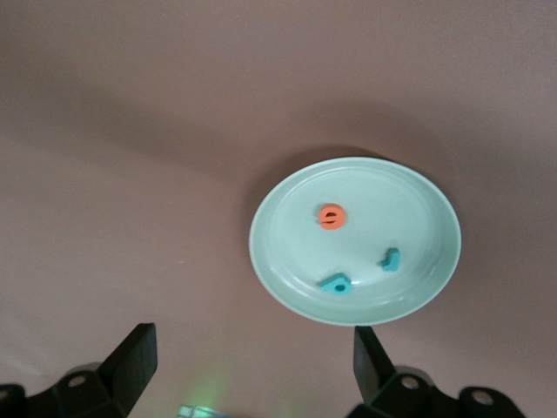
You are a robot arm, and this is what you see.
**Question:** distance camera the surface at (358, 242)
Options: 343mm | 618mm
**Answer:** 343mm

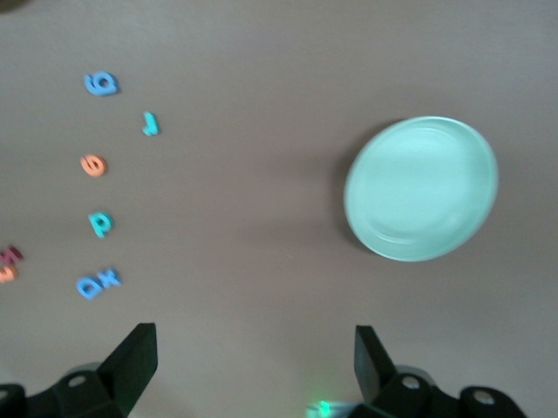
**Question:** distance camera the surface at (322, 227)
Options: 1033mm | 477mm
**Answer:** 477mm

